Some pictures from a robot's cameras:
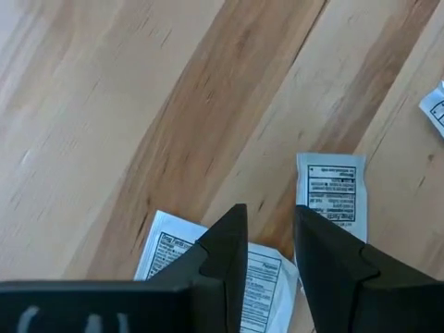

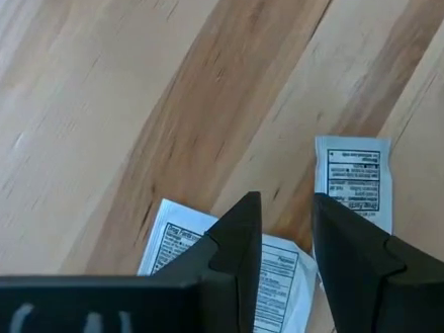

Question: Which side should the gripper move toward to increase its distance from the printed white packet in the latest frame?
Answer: Left

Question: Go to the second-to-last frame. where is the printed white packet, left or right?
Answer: Right

